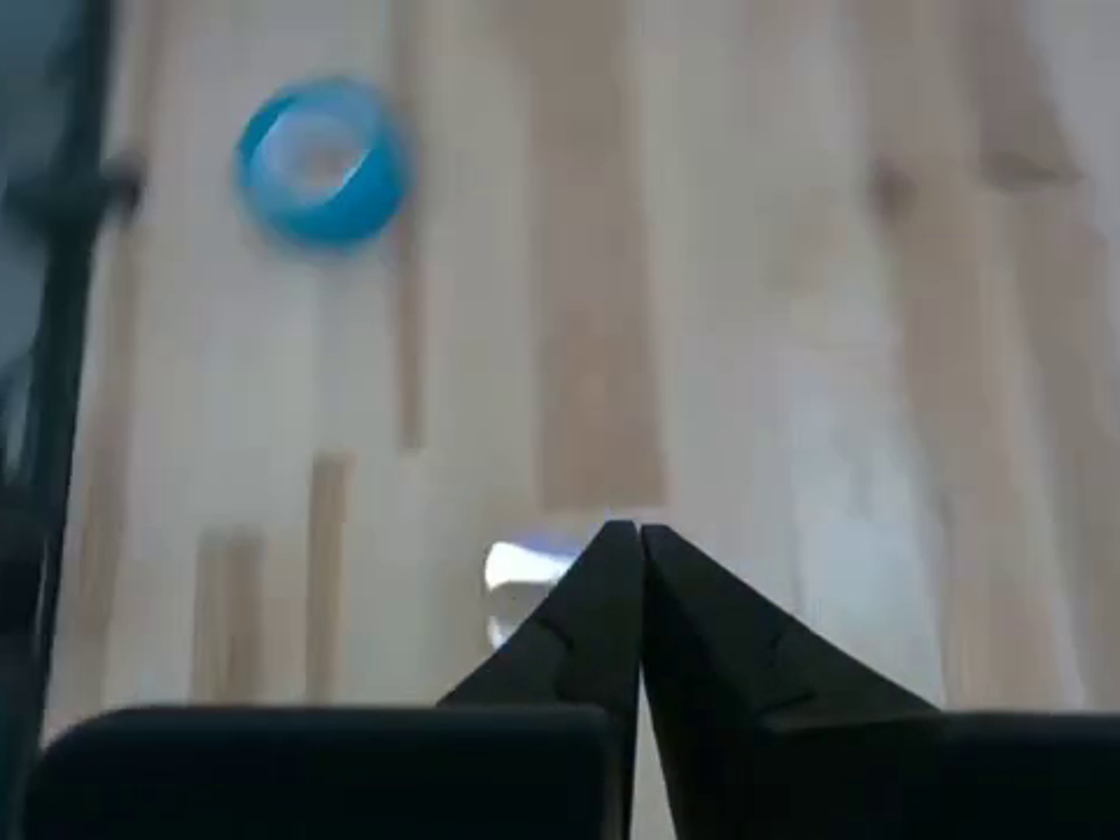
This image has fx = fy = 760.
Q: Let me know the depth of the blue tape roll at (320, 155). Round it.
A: About 29 cm from the camera.
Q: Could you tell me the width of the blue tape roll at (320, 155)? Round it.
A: Probably around 6 cm.
